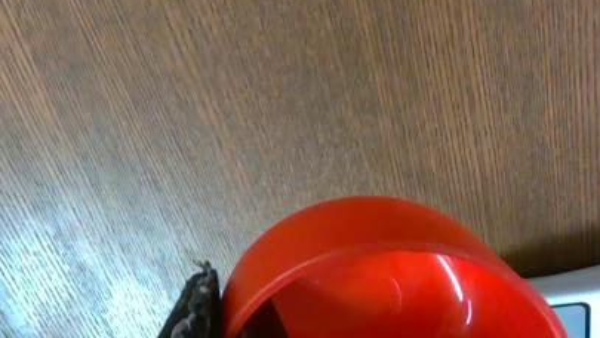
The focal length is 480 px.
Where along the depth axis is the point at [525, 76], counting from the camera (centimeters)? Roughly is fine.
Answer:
21 cm
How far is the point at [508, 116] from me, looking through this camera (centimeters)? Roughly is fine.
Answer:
21 cm
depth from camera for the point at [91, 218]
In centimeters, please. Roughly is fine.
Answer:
21 cm
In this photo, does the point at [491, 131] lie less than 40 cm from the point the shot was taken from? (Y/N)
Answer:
Y
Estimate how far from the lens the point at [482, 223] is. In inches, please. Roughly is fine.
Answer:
9 in
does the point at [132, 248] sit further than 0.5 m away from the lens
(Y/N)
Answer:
N
